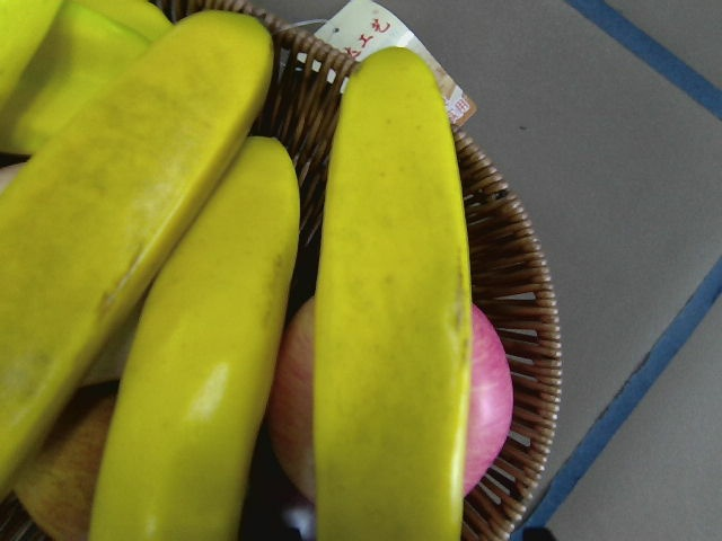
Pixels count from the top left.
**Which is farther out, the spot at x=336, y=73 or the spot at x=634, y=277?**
the spot at x=634, y=277

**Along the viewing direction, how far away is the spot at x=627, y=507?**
23.0 cm

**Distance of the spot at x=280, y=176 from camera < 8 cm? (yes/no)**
no

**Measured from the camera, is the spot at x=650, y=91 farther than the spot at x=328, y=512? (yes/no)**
yes

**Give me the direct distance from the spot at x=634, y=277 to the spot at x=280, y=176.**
16.0 cm

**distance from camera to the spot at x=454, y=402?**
11.4 cm

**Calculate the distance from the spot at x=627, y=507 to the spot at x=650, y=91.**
18.3 cm

